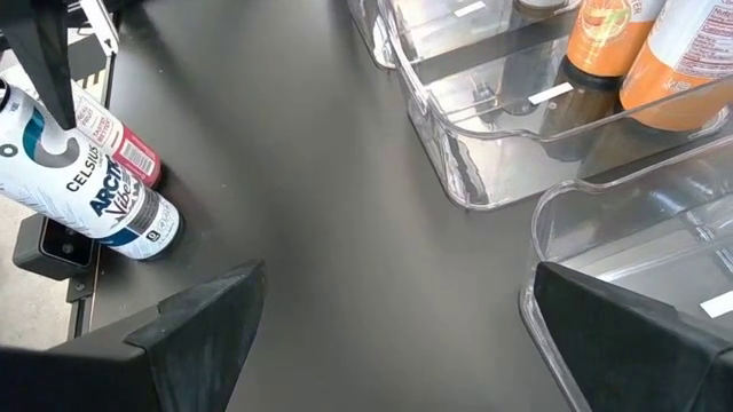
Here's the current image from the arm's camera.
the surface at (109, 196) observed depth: 10.4 inches.
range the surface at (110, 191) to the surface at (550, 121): 13.8 inches.
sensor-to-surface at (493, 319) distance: 10.0 inches.
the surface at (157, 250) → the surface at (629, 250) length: 14.5 inches.
